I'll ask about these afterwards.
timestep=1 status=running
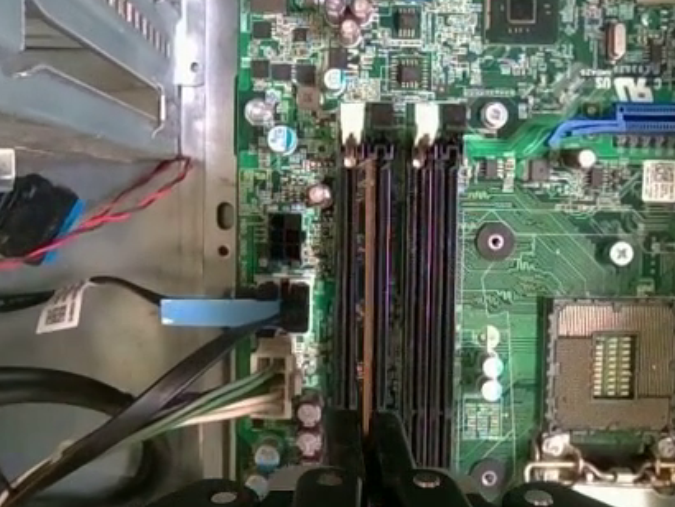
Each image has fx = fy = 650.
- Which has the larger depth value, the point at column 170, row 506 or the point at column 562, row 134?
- The point at column 562, row 134.
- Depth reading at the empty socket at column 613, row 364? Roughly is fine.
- About 208 mm.
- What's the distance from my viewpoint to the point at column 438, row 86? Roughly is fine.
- About 200 mm.
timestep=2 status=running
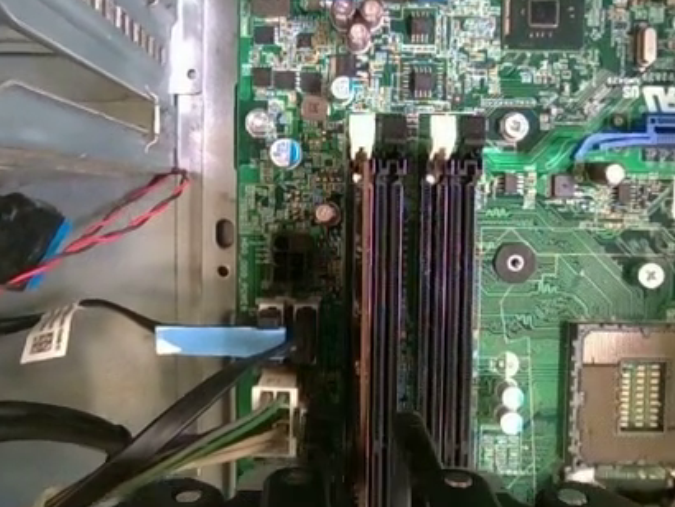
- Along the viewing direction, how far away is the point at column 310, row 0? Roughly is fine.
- About 182 mm.
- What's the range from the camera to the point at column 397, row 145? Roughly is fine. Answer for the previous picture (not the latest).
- About 194 mm.
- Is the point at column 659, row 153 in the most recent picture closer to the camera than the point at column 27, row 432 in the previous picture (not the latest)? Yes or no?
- Yes.
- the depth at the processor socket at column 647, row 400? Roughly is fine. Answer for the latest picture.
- About 195 mm.
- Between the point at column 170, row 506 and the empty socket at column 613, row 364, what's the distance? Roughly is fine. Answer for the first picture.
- About 155 mm.
